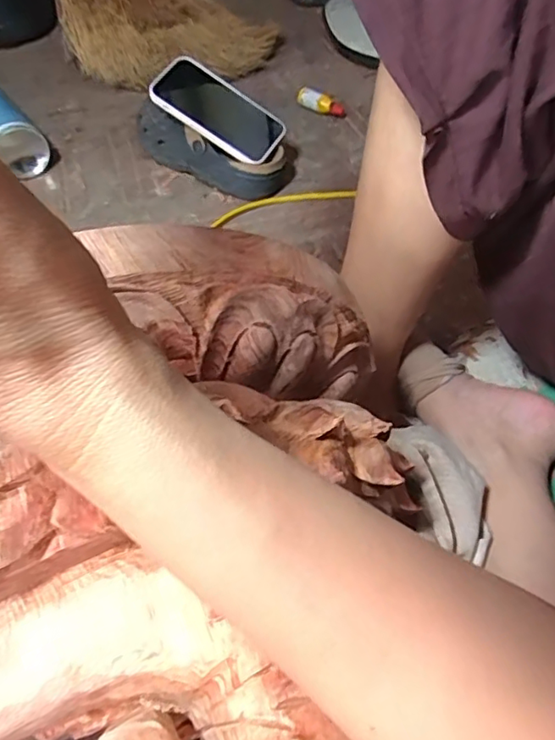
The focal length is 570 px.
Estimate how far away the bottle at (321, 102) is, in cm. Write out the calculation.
Edge pixels: (296, 94), (345, 111)
Actual size ≈ 7.5 cm
Size in the image = √((345 - 296)² + (111 - 94)²) = 52 px
Distance from the camera = focal length · actual size / size in the image = 570 · 7.5 / 52 = 82.2 cm
